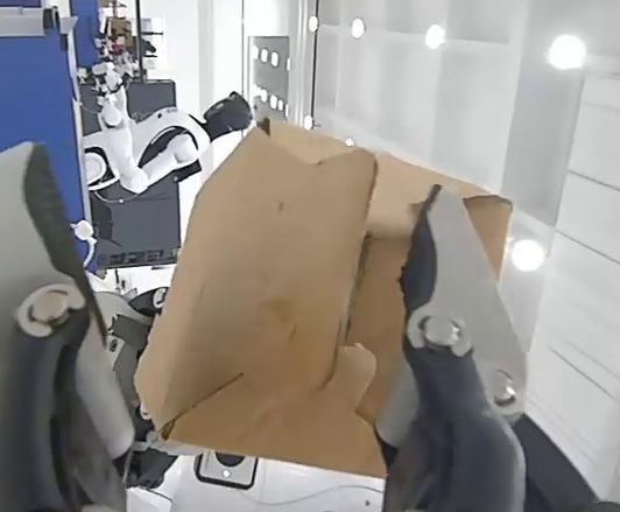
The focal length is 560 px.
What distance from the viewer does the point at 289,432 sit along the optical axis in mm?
184

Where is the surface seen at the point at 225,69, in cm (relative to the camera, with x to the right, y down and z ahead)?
(-105.2, -234.1, 678.2)

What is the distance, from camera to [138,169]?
2.356 meters

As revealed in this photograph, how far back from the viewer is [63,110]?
1.082 metres

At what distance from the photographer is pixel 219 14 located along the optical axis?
6.570m

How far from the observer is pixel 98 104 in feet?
7.164

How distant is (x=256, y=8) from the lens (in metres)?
6.674

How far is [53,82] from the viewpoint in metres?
1.049

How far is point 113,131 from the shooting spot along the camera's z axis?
2212 mm

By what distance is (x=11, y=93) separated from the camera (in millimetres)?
1031
